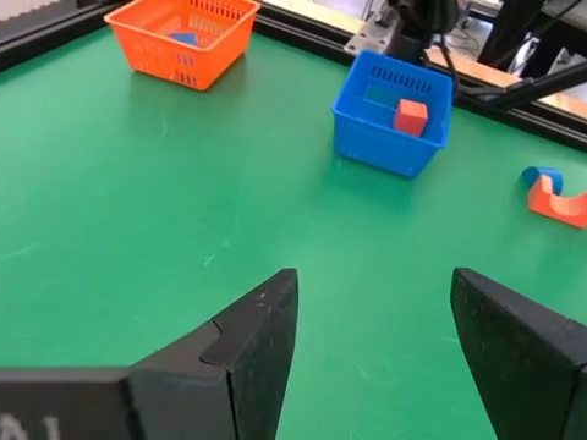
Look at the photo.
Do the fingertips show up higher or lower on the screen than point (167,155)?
lower
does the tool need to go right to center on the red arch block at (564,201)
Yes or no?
yes
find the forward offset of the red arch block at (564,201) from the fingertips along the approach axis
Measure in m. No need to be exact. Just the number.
0.30
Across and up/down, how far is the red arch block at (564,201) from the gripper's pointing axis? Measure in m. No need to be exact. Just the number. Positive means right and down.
(0.23, 0.06)
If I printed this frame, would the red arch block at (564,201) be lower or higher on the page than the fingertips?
higher
